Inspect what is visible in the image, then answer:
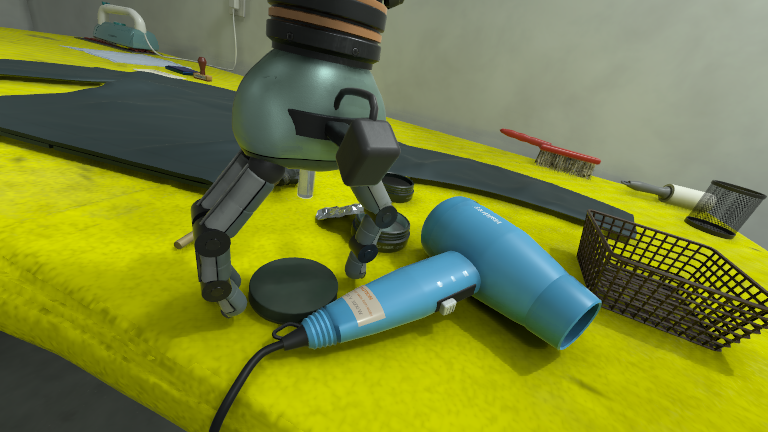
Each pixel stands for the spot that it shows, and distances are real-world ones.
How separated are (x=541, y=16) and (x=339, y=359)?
1.12 meters

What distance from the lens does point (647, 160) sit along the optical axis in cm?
94.9

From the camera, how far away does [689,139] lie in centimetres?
89.6

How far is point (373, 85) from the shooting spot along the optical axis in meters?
0.17

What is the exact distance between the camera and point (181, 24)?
57.20 inches

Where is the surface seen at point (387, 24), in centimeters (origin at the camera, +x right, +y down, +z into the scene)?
(1.2, -67.9, 110.6)

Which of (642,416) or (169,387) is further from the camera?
(642,416)

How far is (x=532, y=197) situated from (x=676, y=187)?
0.54 m

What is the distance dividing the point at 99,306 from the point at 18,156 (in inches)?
11.36

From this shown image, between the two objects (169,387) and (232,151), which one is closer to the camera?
(169,387)

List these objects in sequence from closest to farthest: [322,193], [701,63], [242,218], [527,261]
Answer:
[242,218]
[527,261]
[322,193]
[701,63]

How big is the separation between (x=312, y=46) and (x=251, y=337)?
17.5 centimetres

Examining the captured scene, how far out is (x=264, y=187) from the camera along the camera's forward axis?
16.7cm

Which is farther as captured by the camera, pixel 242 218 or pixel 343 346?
pixel 343 346

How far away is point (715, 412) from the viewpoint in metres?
0.23

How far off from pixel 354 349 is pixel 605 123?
1.09 m

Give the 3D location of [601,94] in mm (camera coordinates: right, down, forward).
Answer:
(655, -366, 939)

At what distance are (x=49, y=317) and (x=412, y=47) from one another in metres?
1.16

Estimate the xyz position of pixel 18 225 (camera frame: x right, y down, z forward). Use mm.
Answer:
(-289, 8, 247)

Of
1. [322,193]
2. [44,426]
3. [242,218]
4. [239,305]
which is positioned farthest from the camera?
[44,426]

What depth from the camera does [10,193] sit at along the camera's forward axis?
0.28m

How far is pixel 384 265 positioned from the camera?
304 mm

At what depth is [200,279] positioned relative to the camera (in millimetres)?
183
